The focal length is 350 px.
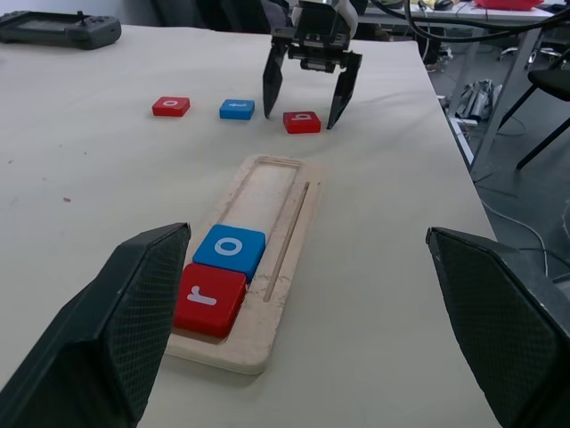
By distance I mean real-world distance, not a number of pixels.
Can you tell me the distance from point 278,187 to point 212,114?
0.492 feet

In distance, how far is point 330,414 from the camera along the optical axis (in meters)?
0.12

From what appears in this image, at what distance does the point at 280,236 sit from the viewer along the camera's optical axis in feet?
0.59

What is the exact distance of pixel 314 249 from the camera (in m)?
0.18

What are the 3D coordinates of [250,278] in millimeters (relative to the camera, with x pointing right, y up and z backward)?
(-16, -28, -157)

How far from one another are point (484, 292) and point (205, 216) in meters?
0.16

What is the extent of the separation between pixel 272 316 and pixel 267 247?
0.04m

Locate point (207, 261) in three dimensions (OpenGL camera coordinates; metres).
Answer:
(-0.036, -0.021, -0.160)

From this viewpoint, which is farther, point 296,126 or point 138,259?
point 296,126

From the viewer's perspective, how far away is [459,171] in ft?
0.84

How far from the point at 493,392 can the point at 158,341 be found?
0.07 meters

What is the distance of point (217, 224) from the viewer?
7.18 inches

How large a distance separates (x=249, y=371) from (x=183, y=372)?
0.082 ft

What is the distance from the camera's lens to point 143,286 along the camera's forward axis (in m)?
0.07

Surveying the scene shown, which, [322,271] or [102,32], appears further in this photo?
[102,32]

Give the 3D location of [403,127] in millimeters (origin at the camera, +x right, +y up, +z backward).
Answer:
(107, 79, -315)

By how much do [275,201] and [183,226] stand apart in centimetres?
11.4

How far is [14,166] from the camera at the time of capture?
0.810ft

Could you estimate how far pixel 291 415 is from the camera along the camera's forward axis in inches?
4.64

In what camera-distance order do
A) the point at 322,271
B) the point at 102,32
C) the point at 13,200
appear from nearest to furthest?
the point at 322,271 < the point at 13,200 < the point at 102,32

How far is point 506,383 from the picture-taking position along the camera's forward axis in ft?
0.22

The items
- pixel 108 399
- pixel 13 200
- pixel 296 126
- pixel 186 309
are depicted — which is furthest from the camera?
pixel 296 126

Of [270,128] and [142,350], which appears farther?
[270,128]
